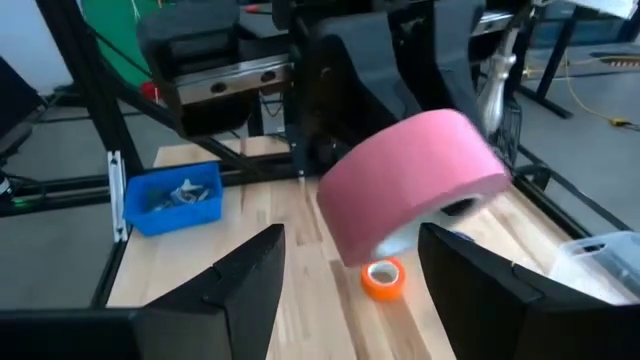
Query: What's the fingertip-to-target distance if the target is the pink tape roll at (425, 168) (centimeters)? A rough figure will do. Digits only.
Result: 3
